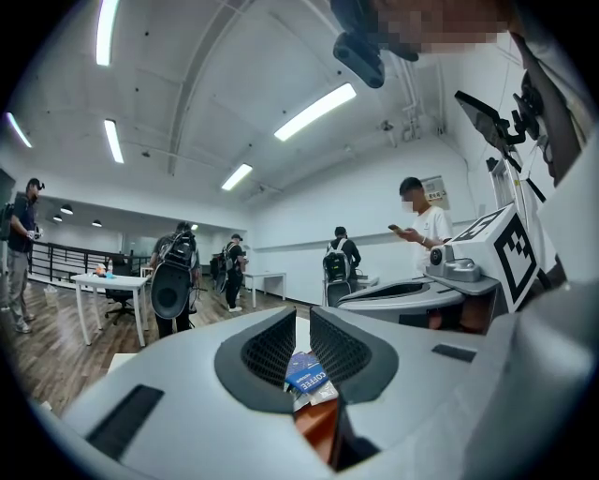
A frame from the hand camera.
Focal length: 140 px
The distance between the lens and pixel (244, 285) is 4.7m.
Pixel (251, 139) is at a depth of 2.4m.
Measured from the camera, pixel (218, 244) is 4.8m away.
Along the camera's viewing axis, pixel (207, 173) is 3.2m out.
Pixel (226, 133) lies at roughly 2.2m from the camera.
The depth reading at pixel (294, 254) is 3.4m.
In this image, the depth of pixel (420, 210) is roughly 0.9m.
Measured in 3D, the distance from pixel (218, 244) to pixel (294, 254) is 3.2m.
